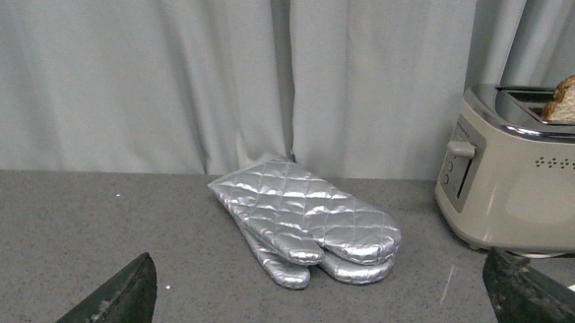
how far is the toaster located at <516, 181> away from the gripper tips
The toaster located at <516, 181> lies roughly 44.9 cm from the fingertips.
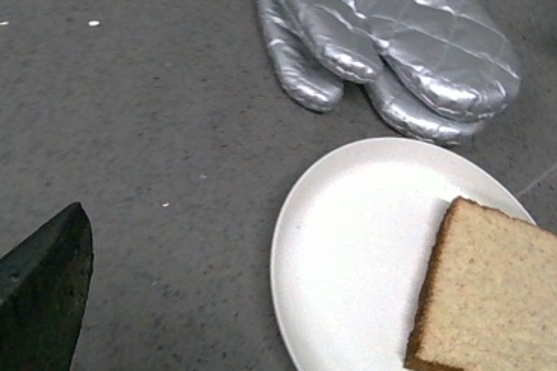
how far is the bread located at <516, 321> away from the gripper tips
The bread located at <516, 321> lies roughly 28.8 cm from the fingertips.
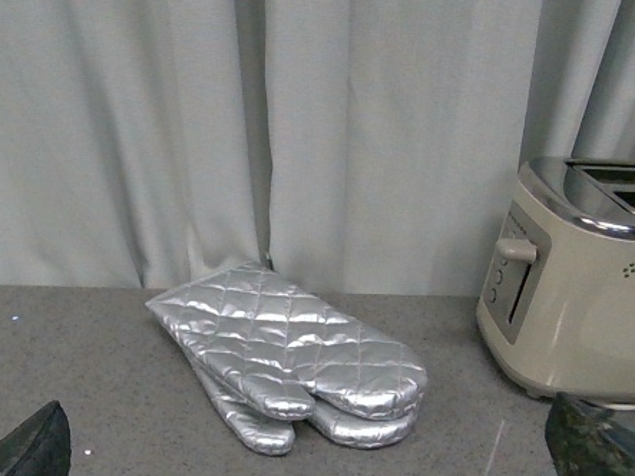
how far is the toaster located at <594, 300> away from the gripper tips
The toaster located at <594, 300> lies roughly 45.0 cm from the fingertips.
